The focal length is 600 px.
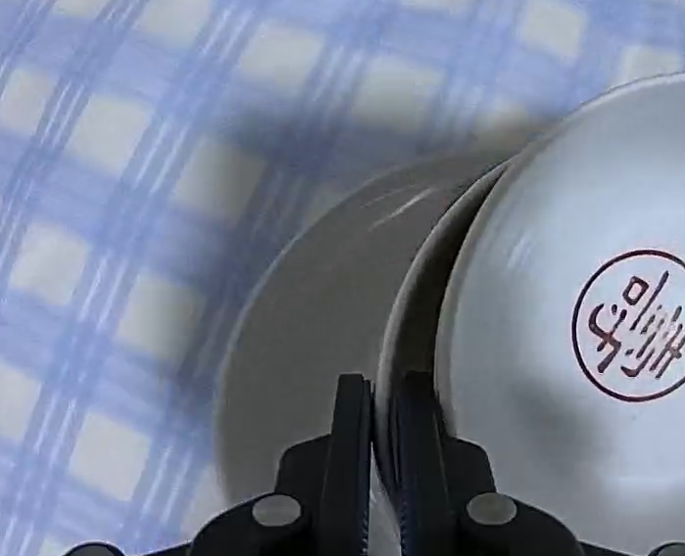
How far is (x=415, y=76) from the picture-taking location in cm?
22.6

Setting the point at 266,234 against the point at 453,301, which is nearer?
the point at 453,301

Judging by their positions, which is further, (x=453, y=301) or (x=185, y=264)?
(x=185, y=264)

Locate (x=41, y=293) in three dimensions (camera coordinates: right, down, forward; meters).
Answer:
(-0.118, 0.007, 0.215)

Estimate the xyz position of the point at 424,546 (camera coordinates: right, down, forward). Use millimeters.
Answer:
(11, 38, 79)

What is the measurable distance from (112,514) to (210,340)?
0.08 m

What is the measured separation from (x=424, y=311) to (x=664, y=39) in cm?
20.5

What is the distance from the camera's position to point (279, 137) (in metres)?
0.22

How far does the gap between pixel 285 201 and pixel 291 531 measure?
15.7 centimetres

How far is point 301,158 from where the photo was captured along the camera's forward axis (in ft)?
0.73

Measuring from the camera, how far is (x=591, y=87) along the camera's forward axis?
0.748ft

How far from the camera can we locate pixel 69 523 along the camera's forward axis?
202 mm

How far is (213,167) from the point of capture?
0.22m

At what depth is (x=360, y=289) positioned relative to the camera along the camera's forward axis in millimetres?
173

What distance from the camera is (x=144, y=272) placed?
217mm

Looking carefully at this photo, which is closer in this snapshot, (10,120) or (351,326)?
(351,326)

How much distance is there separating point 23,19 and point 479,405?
0.841 feet
